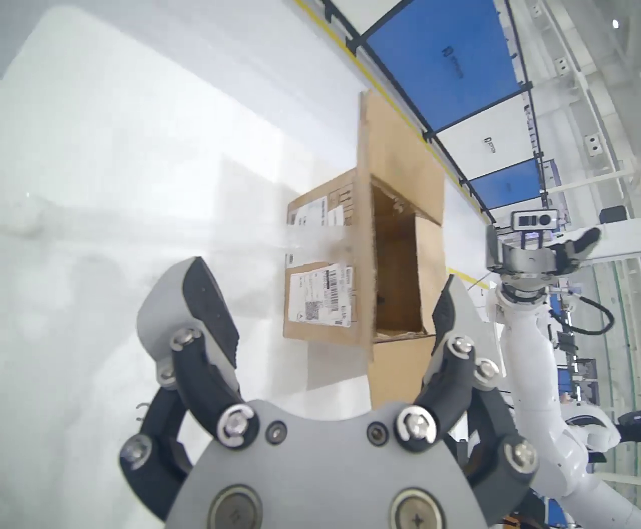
1. Tell which is farther away: the spot at (274,249) or the spot at (294,38).
the spot at (294,38)
2. need distance the spot at (214,166) to the spot at (339,53)
(Unit: inches)
roughly 86.4 in
3. which one closer to camera, the spot at (313,305) or the spot at (355,20)?
the spot at (313,305)
4. What's farther from the viewpoint: the spot at (214,166) or the spot at (512,302)?
the spot at (512,302)
5. Let me know whether the spot at (339,53) is farther from the camera than 200 in. Answer yes or no.
no
6. Give an estimate of the distance between the spot at (274,249) and the spot at (313,305). (Unit: inches)
roughly 4.8 in
7. Give me the direct distance from the spot at (355,20) to the spot at (512,302). (Unit: inches)
roughly 97.4 in
